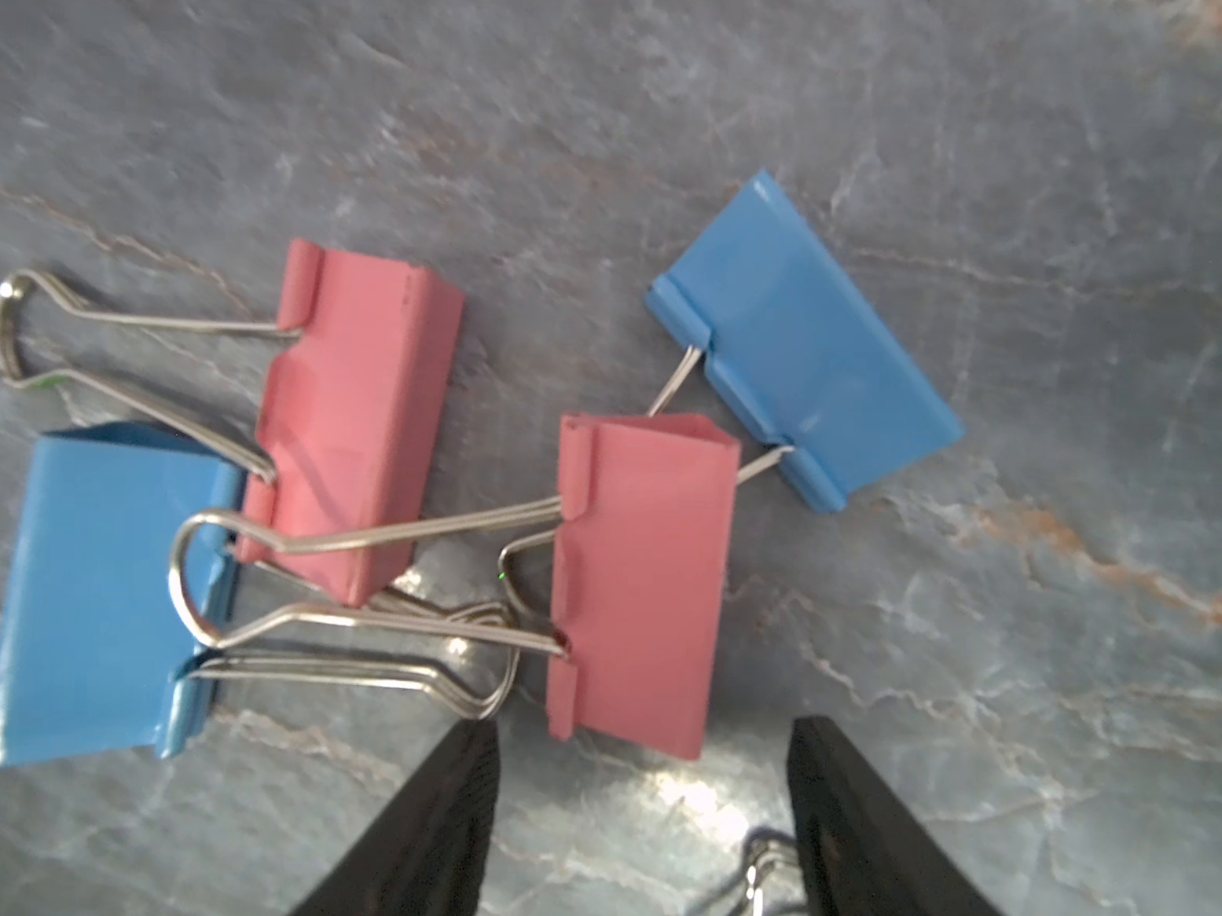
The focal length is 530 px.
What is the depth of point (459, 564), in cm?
10.3
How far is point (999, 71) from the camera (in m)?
0.100
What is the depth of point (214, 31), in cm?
9.4
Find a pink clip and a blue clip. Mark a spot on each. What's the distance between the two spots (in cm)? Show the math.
Pink clip: pixel (646, 470), depth ≈ 8.0 cm
Blue clip: pixel (813, 371), depth ≈ 9.1 cm
Offset in the image plane ≈ 3.3 cm
Depth offset = 9.1 − 8.0 = 1.1 cm
Total distance = √(offset in the image plane² + depth offset²) = √(3.3² + 1.1²) = 3.5 cm
